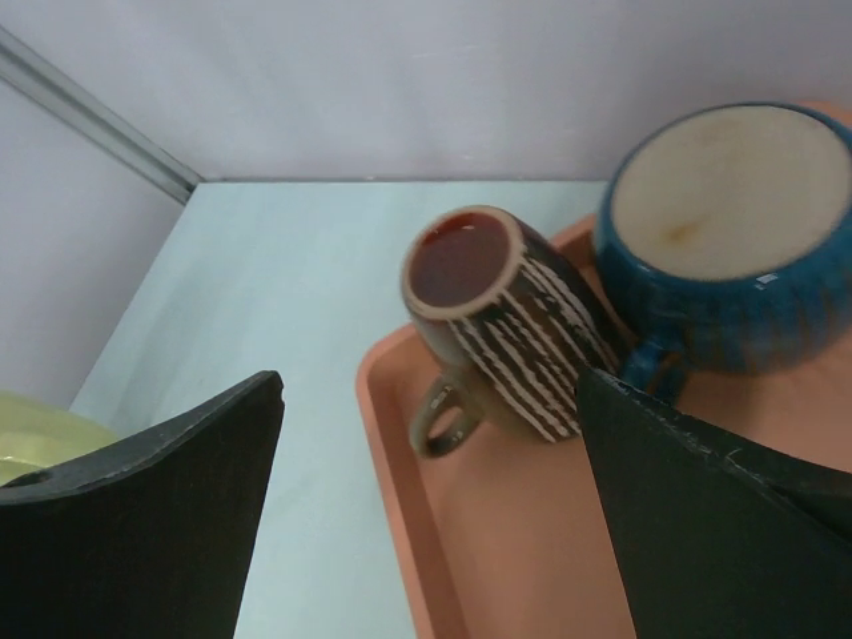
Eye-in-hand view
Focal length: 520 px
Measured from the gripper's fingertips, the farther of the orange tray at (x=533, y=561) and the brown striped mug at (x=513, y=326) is the orange tray.
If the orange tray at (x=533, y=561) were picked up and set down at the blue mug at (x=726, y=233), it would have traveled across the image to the right.
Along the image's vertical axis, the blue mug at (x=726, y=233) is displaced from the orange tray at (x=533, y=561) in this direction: up.
